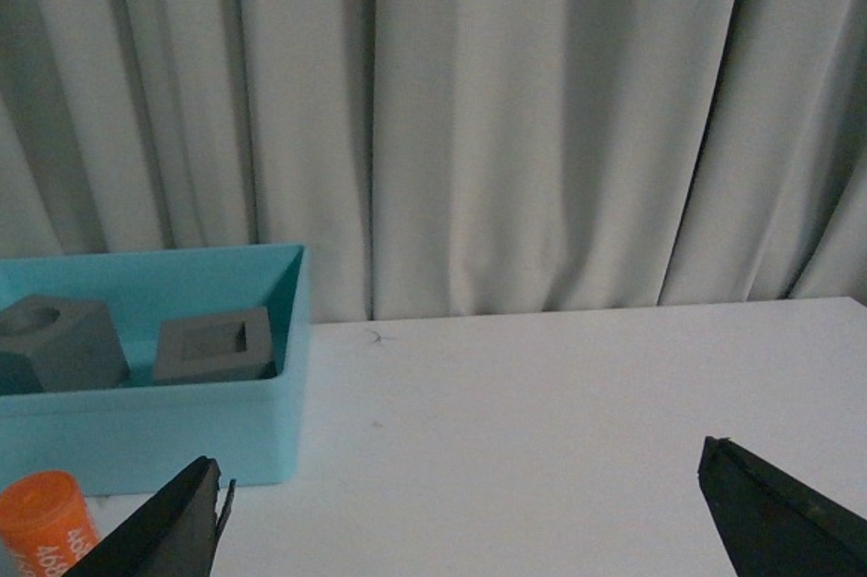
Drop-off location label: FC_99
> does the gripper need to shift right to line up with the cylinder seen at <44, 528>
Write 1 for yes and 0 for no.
0
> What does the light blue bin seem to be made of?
Probably plastic
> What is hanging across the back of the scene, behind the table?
It is a grey curtain hanging in folds.
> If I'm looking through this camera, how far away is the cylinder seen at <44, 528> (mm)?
about 326 mm
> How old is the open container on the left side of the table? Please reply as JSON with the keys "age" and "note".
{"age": null, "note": "The container's age can't be told from the photo."}
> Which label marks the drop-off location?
The drop-off location is labelled FC_99.
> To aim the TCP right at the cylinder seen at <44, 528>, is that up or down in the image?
down
